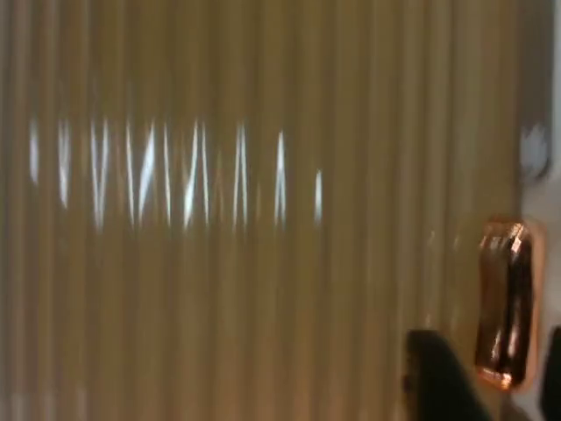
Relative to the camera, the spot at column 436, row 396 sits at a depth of 3.4 inches.
